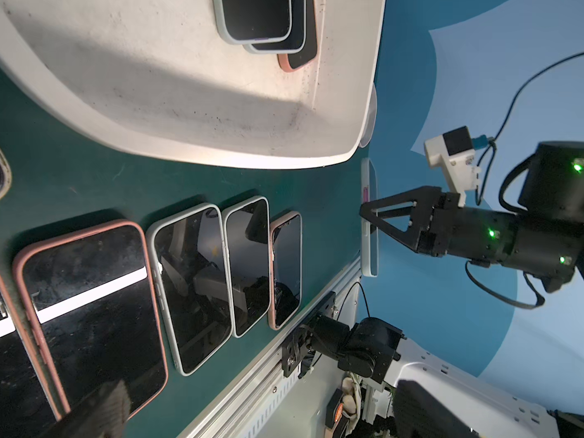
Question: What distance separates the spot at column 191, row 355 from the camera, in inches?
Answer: Maybe 10.0in.

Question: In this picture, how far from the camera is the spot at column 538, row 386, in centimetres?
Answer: Approximately 68.8cm.

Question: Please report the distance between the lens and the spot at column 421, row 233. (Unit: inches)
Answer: 13.0in or so.

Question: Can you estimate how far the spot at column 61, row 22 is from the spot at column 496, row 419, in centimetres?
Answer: Looks like 57.6cm.

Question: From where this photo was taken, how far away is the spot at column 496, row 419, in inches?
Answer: Its depth is about 15.3in.

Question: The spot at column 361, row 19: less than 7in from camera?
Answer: No

